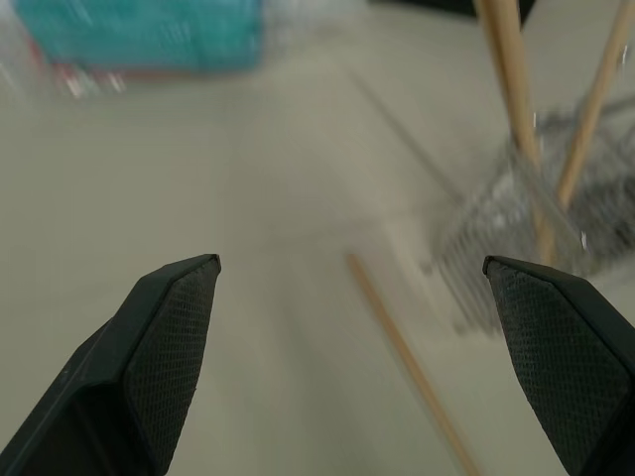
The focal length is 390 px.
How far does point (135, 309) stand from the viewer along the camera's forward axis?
0.067m

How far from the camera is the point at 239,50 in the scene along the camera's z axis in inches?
15.69

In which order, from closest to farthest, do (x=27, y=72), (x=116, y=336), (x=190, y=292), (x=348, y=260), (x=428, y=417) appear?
(x=116, y=336), (x=190, y=292), (x=428, y=417), (x=348, y=260), (x=27, y=72)

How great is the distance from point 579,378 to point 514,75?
0.490ft

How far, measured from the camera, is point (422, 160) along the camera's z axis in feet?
1.172

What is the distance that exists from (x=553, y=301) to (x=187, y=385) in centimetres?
7.3

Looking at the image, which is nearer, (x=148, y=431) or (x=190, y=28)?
(x=148, y=431)

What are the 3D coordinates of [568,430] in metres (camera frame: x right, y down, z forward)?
(0.044, 0.033, 0.069)

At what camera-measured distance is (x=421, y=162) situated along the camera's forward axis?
357 mm

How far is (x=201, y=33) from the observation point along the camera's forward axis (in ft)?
1.259

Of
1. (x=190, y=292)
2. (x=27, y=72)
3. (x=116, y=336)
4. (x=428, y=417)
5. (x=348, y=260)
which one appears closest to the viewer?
(x=116, y=336)

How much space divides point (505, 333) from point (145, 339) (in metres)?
0.080

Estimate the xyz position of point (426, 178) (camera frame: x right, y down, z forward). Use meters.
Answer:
(0.094, -0.055, 0.344)

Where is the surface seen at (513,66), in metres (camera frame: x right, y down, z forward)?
(0.085, -0.076, 0.170)

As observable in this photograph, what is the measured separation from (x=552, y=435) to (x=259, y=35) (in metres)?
0.425

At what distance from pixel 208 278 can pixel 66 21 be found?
41.1cm

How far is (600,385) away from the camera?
0.201ft

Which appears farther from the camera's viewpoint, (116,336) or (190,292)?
(190,292)

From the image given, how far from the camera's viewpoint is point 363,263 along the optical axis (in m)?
0.300

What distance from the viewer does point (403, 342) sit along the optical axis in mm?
265

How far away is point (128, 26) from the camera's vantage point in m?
0.373

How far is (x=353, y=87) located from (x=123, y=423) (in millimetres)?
417

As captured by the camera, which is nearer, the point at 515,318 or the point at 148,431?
the point at 148,431
